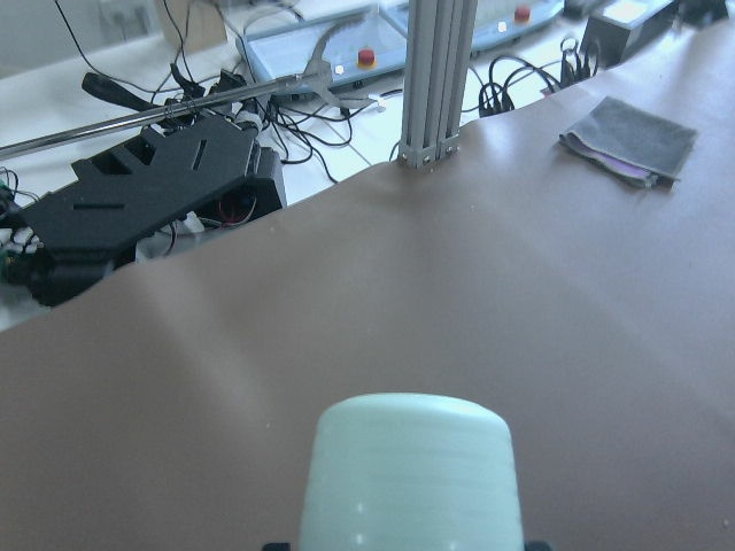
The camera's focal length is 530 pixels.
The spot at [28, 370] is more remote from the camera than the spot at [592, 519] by twelve centimetres.
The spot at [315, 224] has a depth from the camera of sixty-nine centimetres.
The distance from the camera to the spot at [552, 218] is seventy centimetres.
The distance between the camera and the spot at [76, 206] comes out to seventy-three centimetres.
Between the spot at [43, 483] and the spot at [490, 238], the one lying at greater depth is the spot at [490, 238].
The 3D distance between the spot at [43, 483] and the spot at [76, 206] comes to forty-one centimetres.
